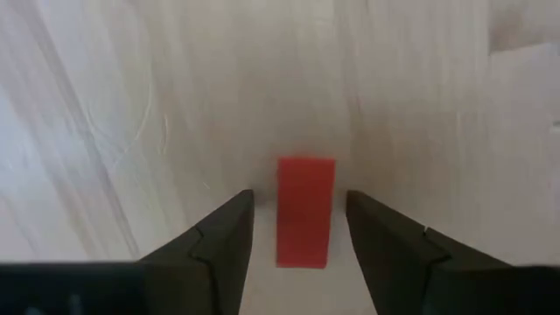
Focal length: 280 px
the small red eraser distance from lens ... 4 inches.
